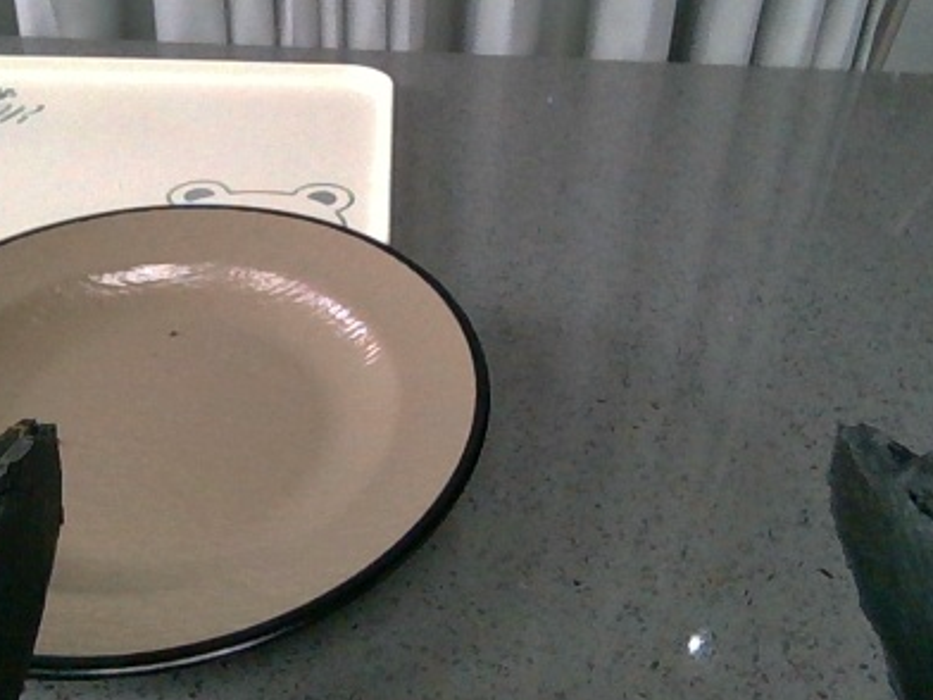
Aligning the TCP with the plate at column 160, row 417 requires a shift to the left.
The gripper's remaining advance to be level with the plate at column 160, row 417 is 17.9 cm.
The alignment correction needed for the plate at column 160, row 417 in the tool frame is 7.4 cm left and 15.1 cm down.
